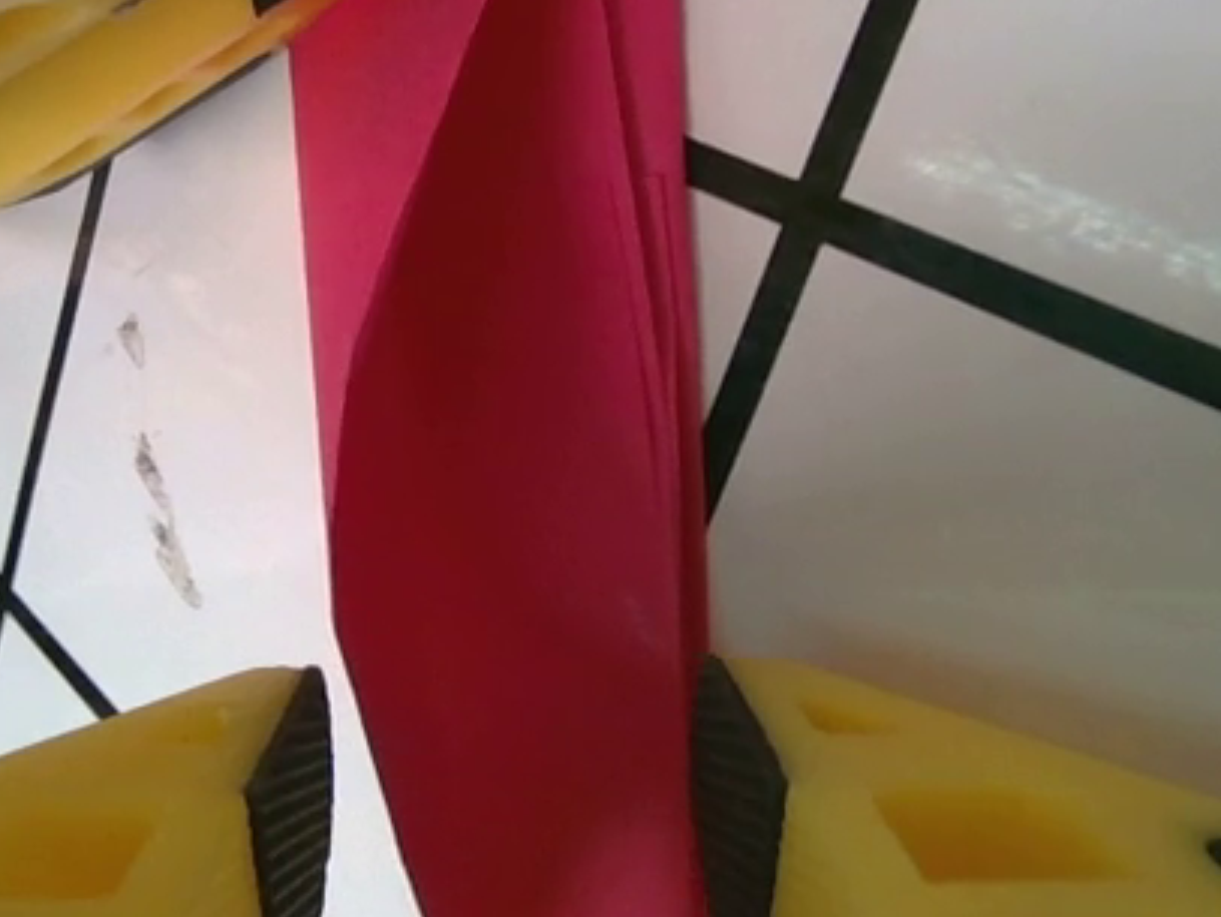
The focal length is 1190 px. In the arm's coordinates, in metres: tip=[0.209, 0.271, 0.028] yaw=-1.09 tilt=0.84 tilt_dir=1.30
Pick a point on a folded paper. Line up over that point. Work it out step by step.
Folded paper: pixel (518, 458)
Where the gripper would land: (617, 685)
Offset right in the picture: about -0.009 m
Offset up in the picture: about 0.020 m
Picture right, in the arm's axes = (cos(yaw), sin(yaw)) = (cos(-1.09), sin(-1.09)) = (0.462, -0.887)
Picture up, in the arm's axes = (-sin(yaw), cos(yaw)) = (0.887, 0.462)
Move = offset right * picture right + offset up * picture up = -0.009 * (0.462, -0.887) + 0.020 * (0.887, 0.462) = (0.014, 0.017) m
Target = tip + move = (0.209, 0.271) + (0.014, 0.017) = (0.223, 0.288) m
Distance to move = sqrt(0.014^2 + 0.017^2) = 0.022 m
Lined up to begin with (within 0.02 m)? 0.022 >= 0.02, so no
